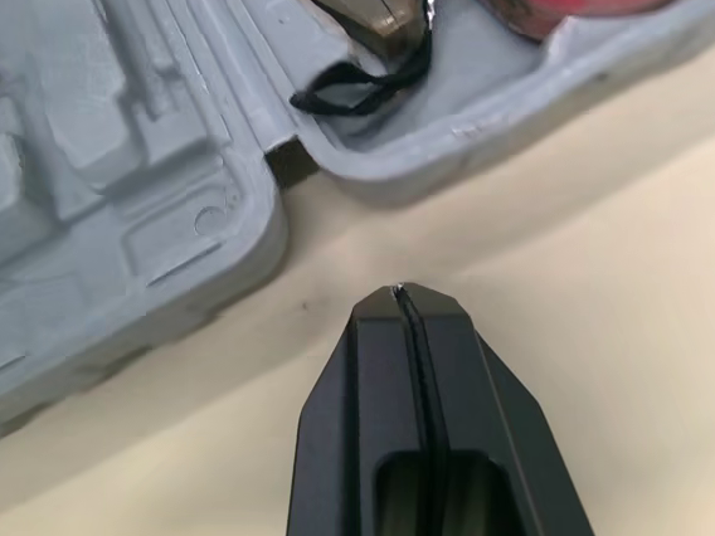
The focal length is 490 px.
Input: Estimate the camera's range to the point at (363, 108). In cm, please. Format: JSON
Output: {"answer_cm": 10.3}
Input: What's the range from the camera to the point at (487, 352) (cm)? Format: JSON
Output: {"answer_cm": 7.3}
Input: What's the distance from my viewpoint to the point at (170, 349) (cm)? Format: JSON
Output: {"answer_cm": 11.2}
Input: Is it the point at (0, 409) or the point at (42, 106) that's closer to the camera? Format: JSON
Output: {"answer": "point at (0, 409)"}
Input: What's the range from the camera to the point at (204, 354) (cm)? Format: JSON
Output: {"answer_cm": 11.2}
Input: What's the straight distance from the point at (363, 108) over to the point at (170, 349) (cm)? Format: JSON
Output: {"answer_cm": 6.9}
